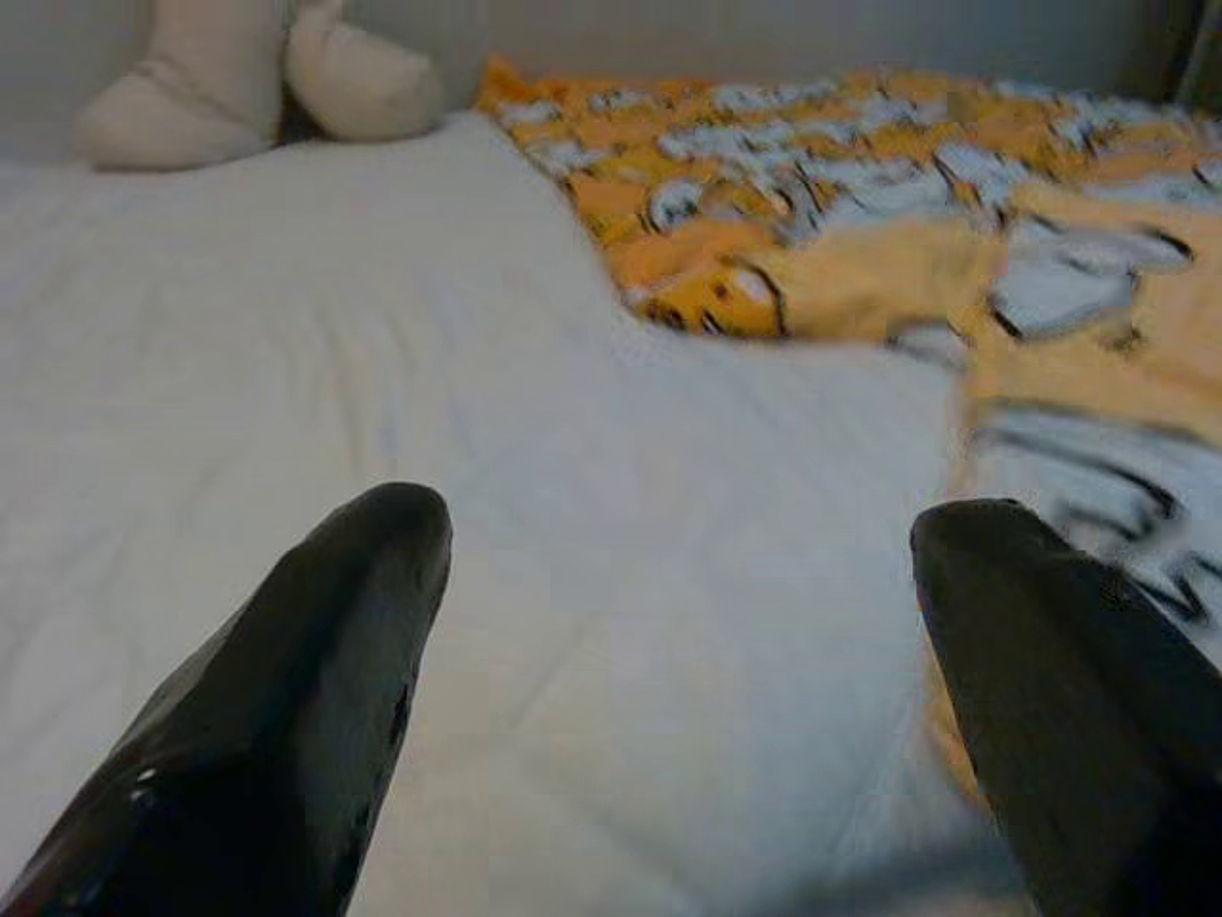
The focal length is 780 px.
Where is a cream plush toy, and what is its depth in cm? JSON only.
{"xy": [197, 104], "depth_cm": 100.0}
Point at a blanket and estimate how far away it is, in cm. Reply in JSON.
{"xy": [1012, 234], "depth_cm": 53.2}
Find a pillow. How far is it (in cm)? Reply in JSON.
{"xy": [367, 90], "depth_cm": 103.9}
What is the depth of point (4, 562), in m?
0.346
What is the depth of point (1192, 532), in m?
0.315
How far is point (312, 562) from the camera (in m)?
0.077
